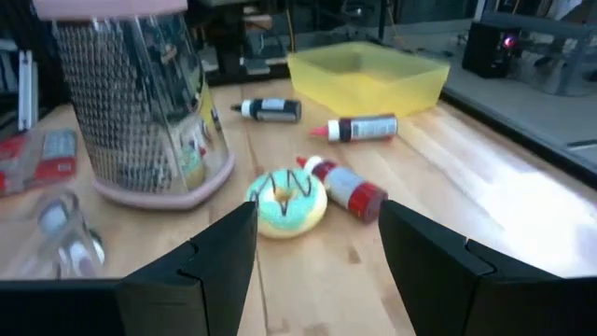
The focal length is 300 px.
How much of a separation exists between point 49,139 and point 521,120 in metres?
2.840

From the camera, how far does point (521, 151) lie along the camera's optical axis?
1.286 ft

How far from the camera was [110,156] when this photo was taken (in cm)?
30.1

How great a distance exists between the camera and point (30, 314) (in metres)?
0.036

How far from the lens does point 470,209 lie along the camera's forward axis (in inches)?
12.07

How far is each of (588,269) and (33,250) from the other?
489 millimetres

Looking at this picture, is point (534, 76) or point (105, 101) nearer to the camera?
point (105, 101)

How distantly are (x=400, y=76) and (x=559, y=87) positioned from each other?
308.8 cm

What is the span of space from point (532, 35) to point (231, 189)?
12.436ft

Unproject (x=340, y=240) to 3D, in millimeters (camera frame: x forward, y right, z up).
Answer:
(282, 40, -69)

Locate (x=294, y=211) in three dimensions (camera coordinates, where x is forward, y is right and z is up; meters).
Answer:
(0.275, -0.002, -0.042)

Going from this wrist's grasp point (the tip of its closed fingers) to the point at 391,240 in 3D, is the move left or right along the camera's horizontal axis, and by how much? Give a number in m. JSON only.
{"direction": "right", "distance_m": 0.020}

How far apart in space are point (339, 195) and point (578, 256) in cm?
20.6

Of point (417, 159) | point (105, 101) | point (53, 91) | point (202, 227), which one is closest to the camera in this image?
point (105, 101)

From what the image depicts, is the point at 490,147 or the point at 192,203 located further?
the point at 490,147

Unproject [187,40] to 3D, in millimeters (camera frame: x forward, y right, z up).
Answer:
(289, -105, 119)

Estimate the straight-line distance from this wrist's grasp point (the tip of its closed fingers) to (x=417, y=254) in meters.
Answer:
0.036

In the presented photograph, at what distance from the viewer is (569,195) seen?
1.037 ft

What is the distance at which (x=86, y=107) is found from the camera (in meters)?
0.284

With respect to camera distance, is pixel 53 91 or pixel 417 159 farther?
pixel 53 91

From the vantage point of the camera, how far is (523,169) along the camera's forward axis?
14.19 inches

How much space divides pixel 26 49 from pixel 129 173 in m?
0.482

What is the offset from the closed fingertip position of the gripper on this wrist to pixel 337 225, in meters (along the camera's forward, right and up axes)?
(0.189, 0.029, -0.040)

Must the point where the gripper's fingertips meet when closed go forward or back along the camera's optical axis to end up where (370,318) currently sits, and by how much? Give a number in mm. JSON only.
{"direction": "forward", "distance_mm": 108}

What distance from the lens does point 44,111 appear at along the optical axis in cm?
58.2

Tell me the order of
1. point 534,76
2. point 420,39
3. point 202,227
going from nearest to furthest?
point 202,227, point 534,76, point 420,39

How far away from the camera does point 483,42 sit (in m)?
3.112
